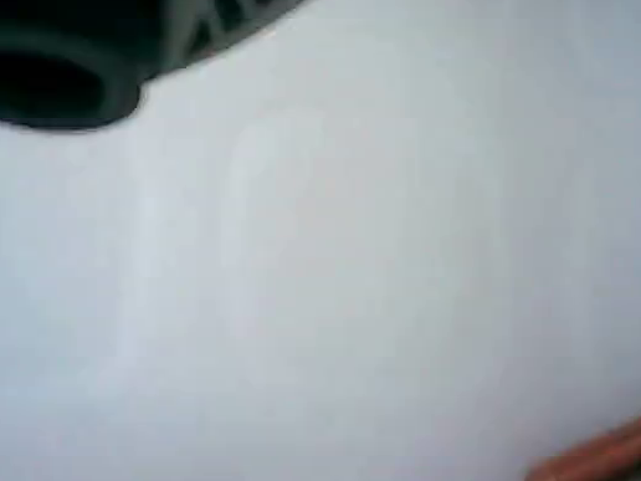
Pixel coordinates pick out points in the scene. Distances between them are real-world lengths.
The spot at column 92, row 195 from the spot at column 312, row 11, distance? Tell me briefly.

approx 11.6 cm

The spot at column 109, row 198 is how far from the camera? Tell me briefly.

Roughly 23.1 cm.

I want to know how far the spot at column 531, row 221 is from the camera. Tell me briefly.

Maybe 23.8 cm.

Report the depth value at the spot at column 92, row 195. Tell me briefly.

I'd say 23.1 cm.

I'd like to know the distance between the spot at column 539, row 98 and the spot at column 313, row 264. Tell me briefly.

approx 11.4 cm

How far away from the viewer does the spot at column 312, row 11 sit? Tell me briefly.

Roughly 21.8 cm.

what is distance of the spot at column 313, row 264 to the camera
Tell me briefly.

Roughly 23.9 cm.

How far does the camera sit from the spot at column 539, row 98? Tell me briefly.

Around 22.8 cm.

